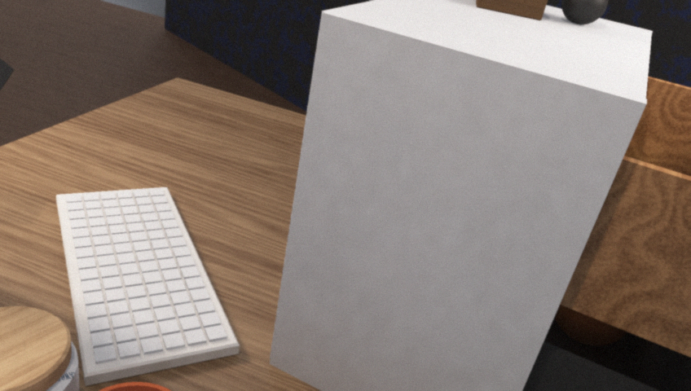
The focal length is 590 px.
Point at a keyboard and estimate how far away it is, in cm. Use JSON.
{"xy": [138, 285], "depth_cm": 58.4}
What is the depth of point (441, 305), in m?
0.436
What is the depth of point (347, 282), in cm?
46.8
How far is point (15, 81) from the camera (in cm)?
337.7
